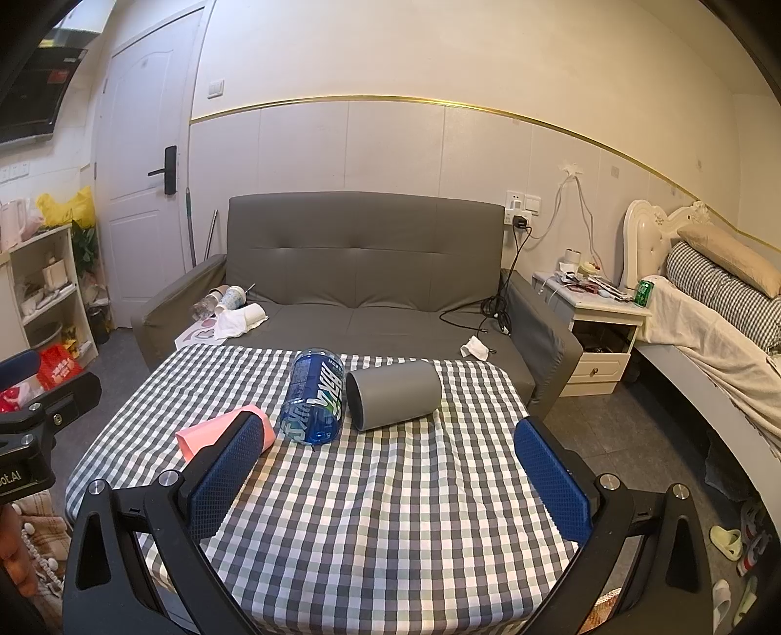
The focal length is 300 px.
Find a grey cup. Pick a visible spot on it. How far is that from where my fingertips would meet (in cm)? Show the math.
Where the fingertips would meet: at (393, 411), depth ≈ 12.9 cm
Grey cup: at (393, 394), depth ≈ 33.1 cm
Forward = object depth − fingertip depth = 33.1 − 12.9 = 20.2 cm
Right of the fingertips ≈ 0.2 cm
Down from the fingertips ≈ 3.7 cm
Distance = √(forward² + right² + down²) = √(20.2² + 0.2² + 3.7²) = 20.5 cm
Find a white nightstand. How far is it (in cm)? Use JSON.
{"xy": [598, 332], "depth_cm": 128.3}
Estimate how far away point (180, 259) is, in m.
1.283
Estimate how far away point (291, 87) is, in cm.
94.7
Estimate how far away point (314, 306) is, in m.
1.175
